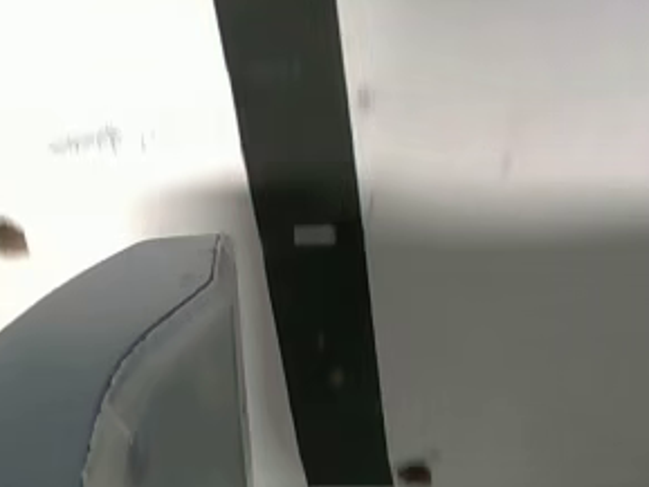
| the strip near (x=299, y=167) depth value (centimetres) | 16.2 |
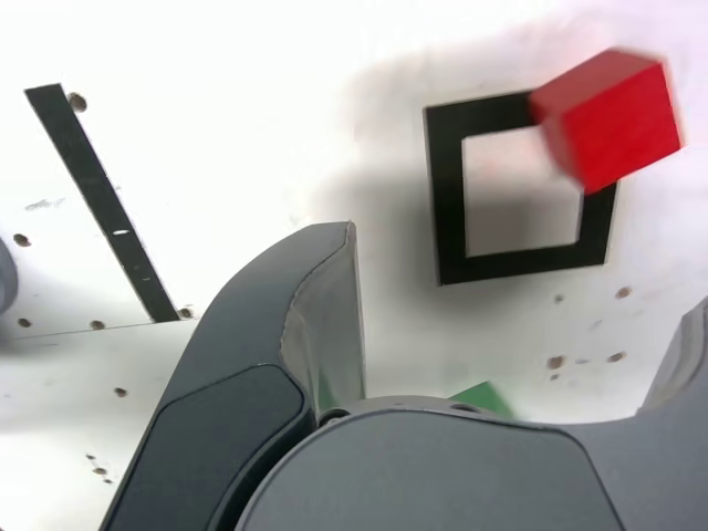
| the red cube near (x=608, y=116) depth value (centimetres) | 16.7 |
